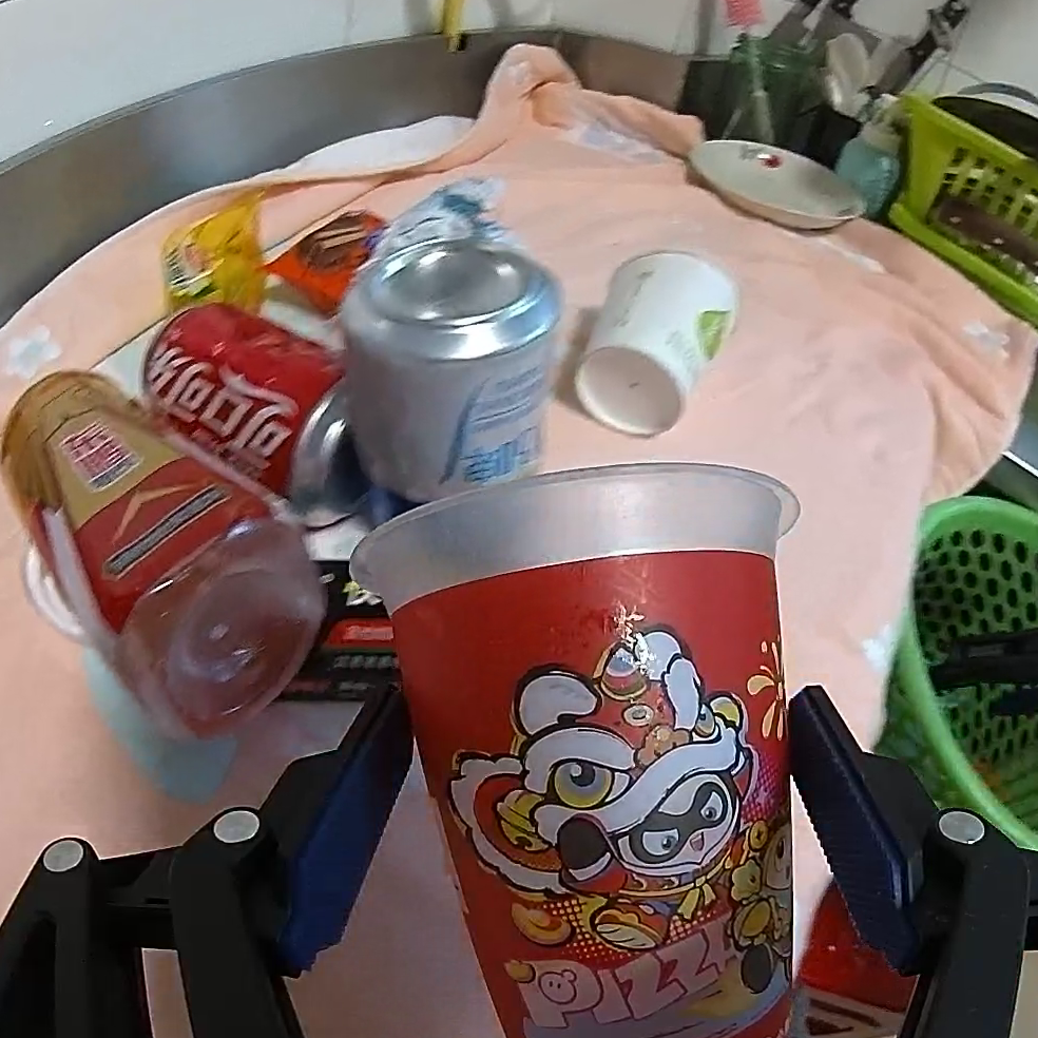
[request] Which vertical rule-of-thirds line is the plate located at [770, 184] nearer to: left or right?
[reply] right
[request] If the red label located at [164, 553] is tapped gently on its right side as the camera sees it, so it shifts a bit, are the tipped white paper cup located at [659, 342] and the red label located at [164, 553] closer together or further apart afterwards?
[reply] further apart
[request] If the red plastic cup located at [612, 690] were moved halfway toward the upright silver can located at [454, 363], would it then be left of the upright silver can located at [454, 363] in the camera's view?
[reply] no
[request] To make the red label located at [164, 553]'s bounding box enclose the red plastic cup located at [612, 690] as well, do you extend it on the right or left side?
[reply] right
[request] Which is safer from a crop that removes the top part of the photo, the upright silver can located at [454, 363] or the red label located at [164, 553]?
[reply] the red label
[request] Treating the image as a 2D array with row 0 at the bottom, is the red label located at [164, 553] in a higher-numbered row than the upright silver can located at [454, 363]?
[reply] no
